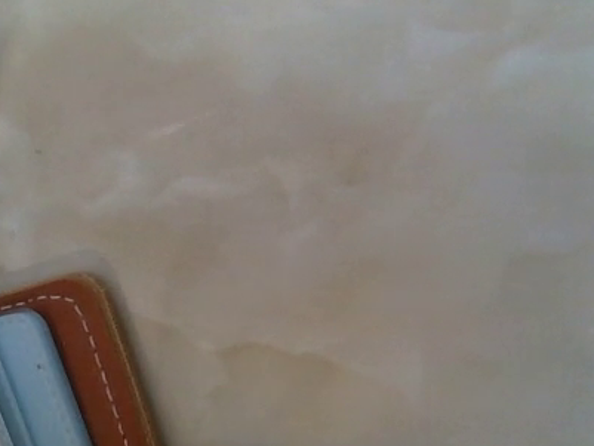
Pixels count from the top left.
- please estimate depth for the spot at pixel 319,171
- 78 mm.
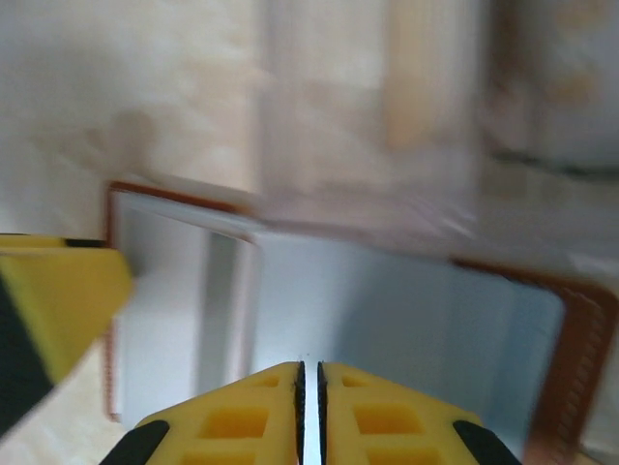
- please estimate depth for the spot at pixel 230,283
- 128 mm.
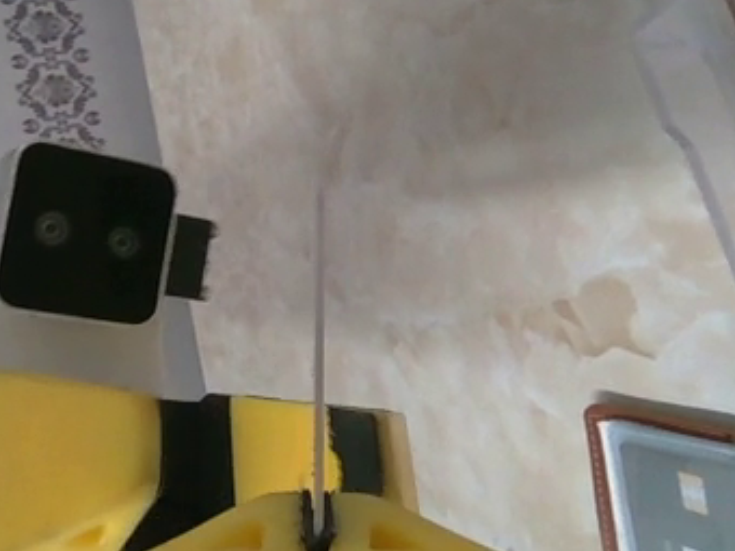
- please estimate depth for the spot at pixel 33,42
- 747 mm.
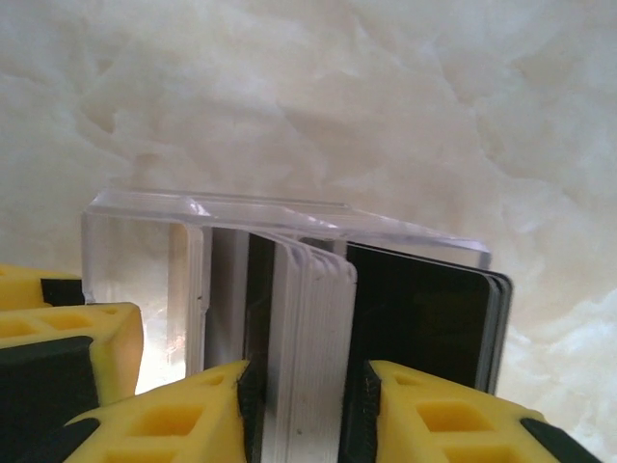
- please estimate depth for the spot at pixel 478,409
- 67 mm.
